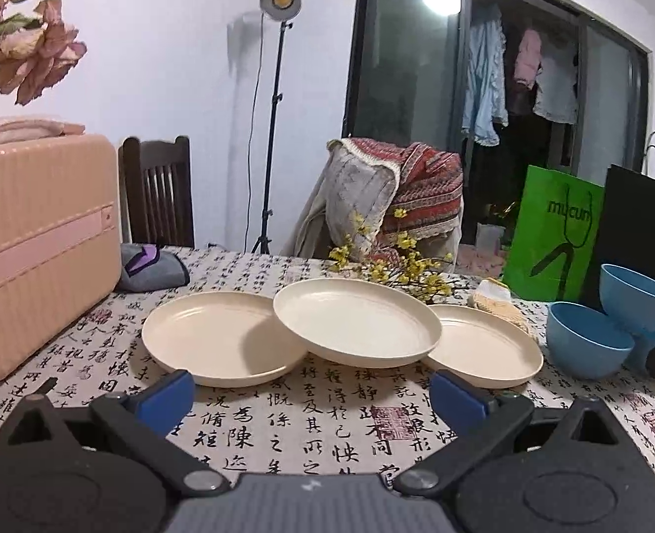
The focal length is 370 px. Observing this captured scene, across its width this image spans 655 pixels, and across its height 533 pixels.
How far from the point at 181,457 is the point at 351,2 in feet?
7.212

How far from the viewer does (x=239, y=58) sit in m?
1.606

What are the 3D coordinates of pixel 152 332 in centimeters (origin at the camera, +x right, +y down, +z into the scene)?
(-20.0, 7.4, 38.4)

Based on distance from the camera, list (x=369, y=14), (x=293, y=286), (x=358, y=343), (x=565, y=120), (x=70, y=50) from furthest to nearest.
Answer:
1. (x=565, y=120)
2. (x=369, y=14)
3. (x=293, y=286)
4. (x=358, y=343)
5. (x=70, y=50)

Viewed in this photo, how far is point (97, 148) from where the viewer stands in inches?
15.38

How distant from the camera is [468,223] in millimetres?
3686

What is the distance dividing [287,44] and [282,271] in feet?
4.797

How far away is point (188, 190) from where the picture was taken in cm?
113.3

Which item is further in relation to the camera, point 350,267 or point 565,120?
point 565,120

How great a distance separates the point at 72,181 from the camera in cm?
35.1

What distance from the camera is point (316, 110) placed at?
5.888ft

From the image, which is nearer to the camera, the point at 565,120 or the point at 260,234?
the point at 260,234

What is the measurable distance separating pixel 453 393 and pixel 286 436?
0.217m

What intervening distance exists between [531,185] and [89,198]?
0.780m

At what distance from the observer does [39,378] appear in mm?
287

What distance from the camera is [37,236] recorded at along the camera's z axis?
0.300 m

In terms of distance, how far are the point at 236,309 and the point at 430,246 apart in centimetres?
97.3

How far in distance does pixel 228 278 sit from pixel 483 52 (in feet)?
8.926

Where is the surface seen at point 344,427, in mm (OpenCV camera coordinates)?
(16, 145, 312)

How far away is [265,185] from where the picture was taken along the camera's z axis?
176.8cm

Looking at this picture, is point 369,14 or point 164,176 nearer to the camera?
point 164,176

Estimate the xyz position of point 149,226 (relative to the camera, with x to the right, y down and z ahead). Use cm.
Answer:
(-47.2, -11.0, 89.8)

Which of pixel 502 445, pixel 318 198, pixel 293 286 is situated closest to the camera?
pixel 502 445
